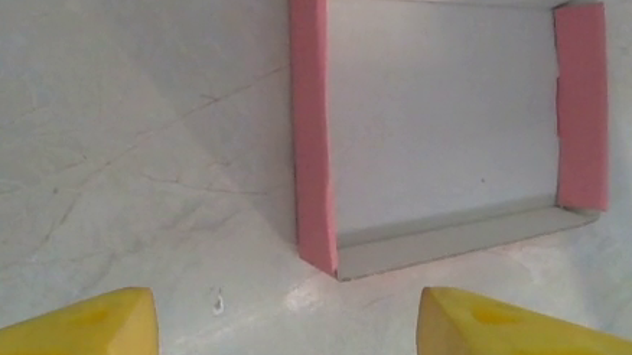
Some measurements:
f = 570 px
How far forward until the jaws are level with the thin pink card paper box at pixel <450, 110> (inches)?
8.6 in
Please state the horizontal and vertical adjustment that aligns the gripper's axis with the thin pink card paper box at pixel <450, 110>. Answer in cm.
9.4 cm to the right, 7.1 cm down
